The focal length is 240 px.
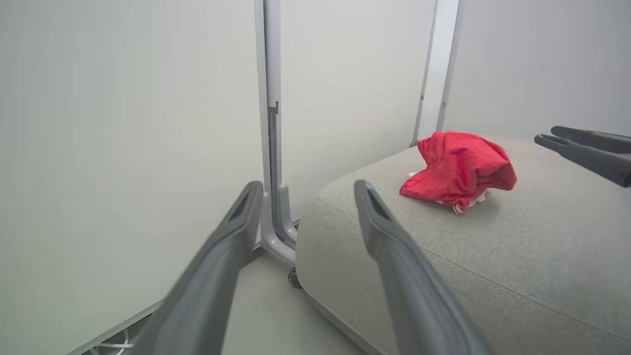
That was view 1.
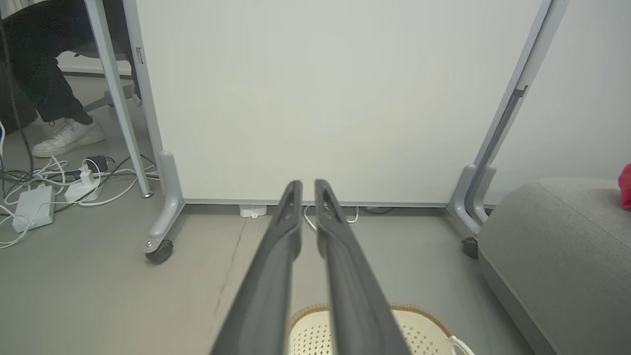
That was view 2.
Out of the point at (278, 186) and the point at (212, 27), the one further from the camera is the point at (278, 186).
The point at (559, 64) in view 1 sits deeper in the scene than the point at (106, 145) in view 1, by 21.5 in.
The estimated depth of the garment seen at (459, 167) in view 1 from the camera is 14.6 in.
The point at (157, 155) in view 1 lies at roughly 18.8 in from the camera.
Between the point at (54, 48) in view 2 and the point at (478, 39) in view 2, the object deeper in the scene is the point at (54, 48) in view 2.
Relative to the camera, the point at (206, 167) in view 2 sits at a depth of 28.2 in.
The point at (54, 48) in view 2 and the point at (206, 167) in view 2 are 38.7 in apart.
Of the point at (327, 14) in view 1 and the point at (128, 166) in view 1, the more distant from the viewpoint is the point at (327, 14) in view 1.
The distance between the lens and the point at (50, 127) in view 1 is 13.7 in.
